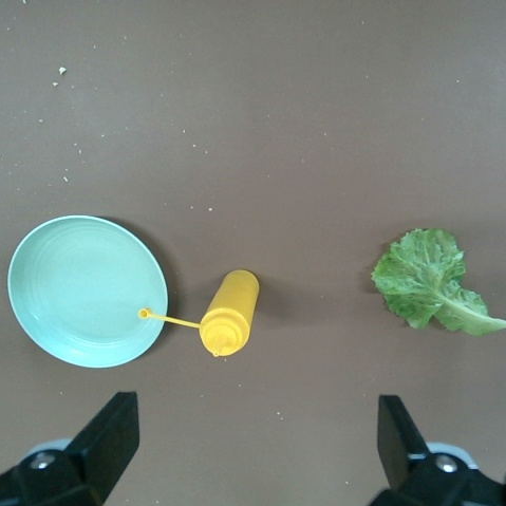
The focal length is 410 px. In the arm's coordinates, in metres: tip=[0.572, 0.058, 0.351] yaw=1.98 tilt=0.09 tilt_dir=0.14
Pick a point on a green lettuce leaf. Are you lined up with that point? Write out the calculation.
Green lettuce leaf: pixel (420, 269)
Going straight down, the gripper lands at: (284, 244)
Gap right in the image ≈ 0.166 m
Gap up in the image ≈ -0.029 m
Image right, in the arm's axes = (cos(yaw), sin(yaw)) = (cos(1.98), sin(1.98)) = (-0.398, 0.917)
Image up, in the arm's axes = (-sin(yaw), cos(yaw)) = (-0.917, -0.398)
Move = gap right * image right + gap up * image up = 0.166 * (-0.398, 0.917) + (-0.029) * (-0.917, -0.398) = (-0.039, 0.164) m
Goal = tip + move = (0.572, 0.058) + (-0.039, 0.164) = (0.533, 0.222) m
Distance to move = sqrt((-0.039)^2 + 0.164^2) = 0.169 m
Lined up (within 0.02 m)? 0.169 >= 0.02, so no
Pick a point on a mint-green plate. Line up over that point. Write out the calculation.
Mint-green plate: pixel (82, 277)
Going straight down, the gripper lands at: (284, 244)
Gap right in the image ≈ -0.258 m
Gap up in the image ≈ -0.040 m
Image right, in the arm's axes = (cos(yaw), sin(yaw)) = (cos(1.98), sin(1.98)) = (-0.398, 0.917)
Image up, in the arm's axes = (-sin(yaw), cos(yaw)) = (-0.917, -0.398)
Move = gap right * image right + gap up * image up = -0.258 * (-0.398, 0.917) + (-0.040) * (-0.917, -0.398) = (0.139, -0.221) m
Goal = tip + move = (0.572, 0.058) + (0.139, -0.221) = (0.711, -0.163) m
Distance to move = sqrt(0.139^2 + (-0.221)^2) = 0.261 m
Lined up before the move (within 0.02 m)? 0.261 >= 0.02, so no
